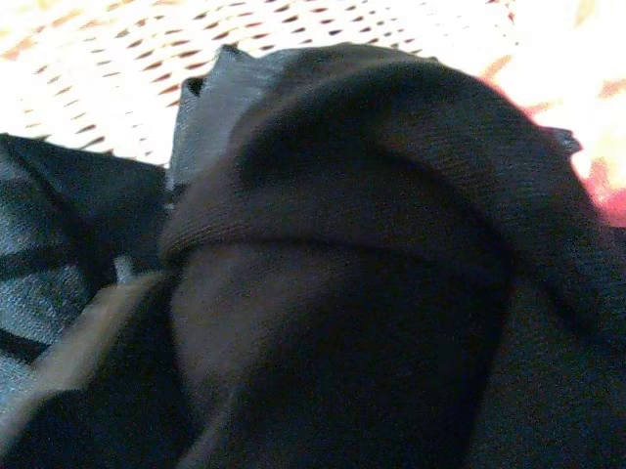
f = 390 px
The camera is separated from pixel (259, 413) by 6.0 centimetres.
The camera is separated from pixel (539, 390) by 6.0 centimetres.
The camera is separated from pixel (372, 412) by 6.2 centimetres.
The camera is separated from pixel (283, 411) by 6.1 centimetres.
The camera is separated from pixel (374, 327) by 6.2 centimetres.
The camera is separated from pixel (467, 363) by 6.5 centimetres.
